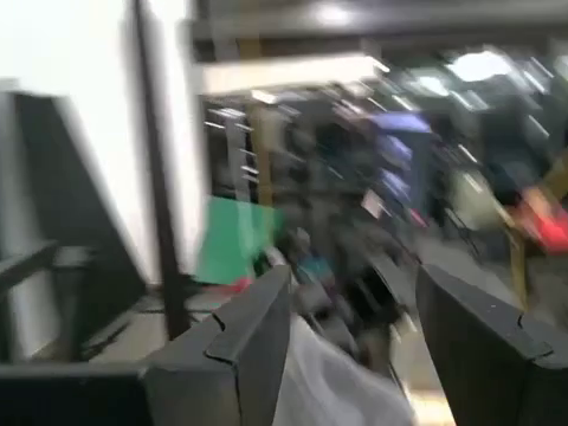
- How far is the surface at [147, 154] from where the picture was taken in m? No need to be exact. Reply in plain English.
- In this image, the depth of the surface at [147, 154] is roughly 0.6 metres.
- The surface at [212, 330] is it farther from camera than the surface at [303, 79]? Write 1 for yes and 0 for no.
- 0
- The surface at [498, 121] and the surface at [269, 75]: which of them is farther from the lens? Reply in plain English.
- Between the surface at [498, 121] and the surface at [269, 75], the one lying at greater depth is the surface at [269, 75].
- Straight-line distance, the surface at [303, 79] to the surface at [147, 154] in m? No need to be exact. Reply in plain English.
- The vector from the surface at [303, 79] to the surface at [147, 154] has a length of 3.5 metres.
